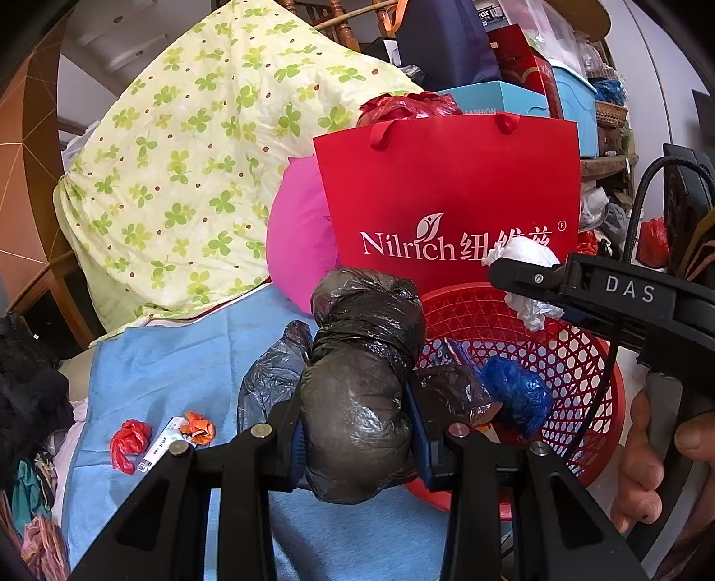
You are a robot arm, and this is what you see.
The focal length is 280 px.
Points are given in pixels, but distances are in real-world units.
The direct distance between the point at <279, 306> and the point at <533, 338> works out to 57 cm.
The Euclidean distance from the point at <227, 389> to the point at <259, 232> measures 69 cm.
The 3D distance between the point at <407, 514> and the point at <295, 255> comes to 48 cm.
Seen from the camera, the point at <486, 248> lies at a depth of 30 cm.
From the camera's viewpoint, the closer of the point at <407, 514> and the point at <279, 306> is the point at <407, 514>.
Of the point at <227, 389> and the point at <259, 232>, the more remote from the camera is the point at <259, 232>.
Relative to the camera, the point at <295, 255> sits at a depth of 55 cm.
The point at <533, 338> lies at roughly 27 cm from the camera.
